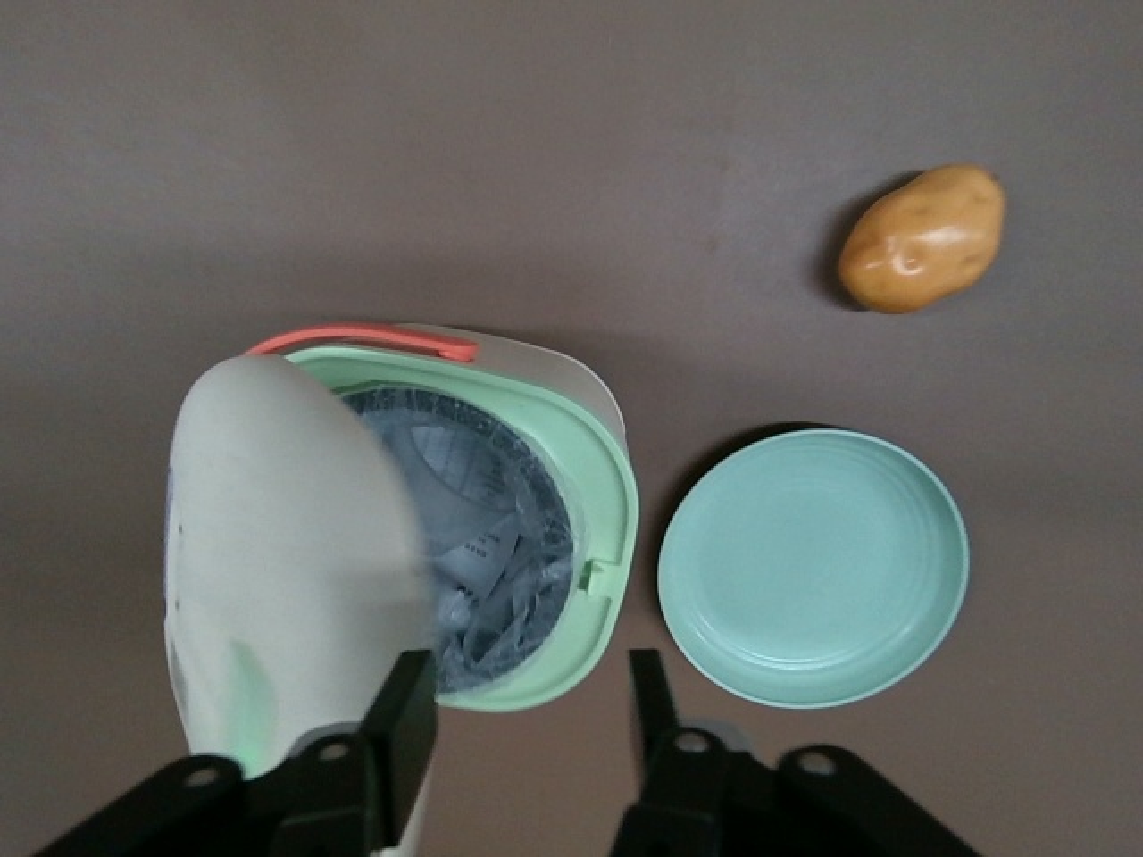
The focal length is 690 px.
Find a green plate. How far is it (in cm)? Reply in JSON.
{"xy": [815, 557], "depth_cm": 46.2}
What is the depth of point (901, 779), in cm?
50.4
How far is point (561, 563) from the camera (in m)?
0.280
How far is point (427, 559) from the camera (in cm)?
28.6
